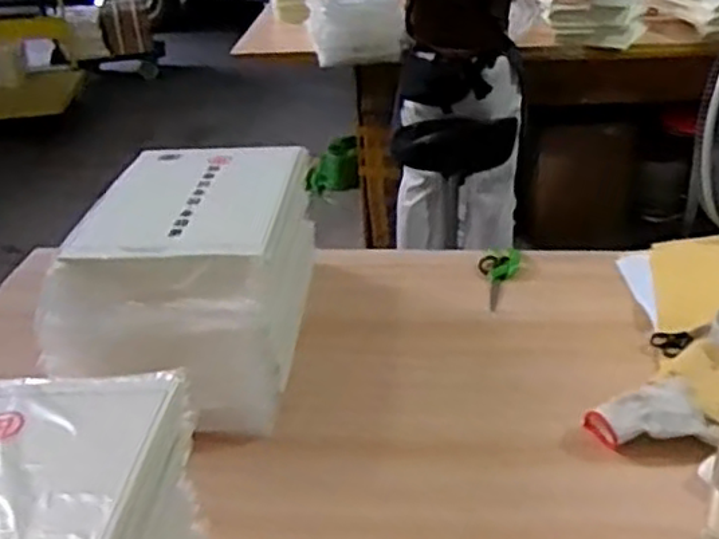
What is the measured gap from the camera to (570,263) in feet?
4.60

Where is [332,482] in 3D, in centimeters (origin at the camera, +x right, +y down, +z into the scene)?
(-3.4, 26.7, 99.5)

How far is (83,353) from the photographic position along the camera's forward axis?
38.93 inches

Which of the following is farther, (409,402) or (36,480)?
(409,402)

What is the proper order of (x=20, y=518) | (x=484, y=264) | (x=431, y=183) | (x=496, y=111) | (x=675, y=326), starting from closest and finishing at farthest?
(x=20, y=518) < (x=675, y=326) < (x=484, y=264) < (x=496, y=111) < (x=431, y=183)

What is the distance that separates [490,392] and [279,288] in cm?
33.2

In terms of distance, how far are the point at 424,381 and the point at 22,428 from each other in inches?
24.28

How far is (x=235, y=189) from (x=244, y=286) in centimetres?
27.4

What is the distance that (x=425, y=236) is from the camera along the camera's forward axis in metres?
2.85

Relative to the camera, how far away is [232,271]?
103.9 cm

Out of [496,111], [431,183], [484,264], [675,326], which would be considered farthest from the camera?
[431,183]

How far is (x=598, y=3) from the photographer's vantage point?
8.934 feet

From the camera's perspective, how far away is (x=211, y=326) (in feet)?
3.31

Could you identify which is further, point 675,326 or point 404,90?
point 404,90

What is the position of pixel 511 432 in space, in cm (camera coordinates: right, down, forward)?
(20.3, 21.7, 104.5)

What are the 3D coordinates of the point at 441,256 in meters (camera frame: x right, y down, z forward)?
(0.152, -0.023, 1.448)

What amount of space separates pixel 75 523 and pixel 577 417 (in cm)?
71.4

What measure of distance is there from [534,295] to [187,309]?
1.942 feet

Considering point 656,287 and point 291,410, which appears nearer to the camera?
point 291,410

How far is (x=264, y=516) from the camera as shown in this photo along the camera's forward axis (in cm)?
93.5

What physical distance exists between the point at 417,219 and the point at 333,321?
1610 millimetres

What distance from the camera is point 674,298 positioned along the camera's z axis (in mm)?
1253

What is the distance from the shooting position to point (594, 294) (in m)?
1.30
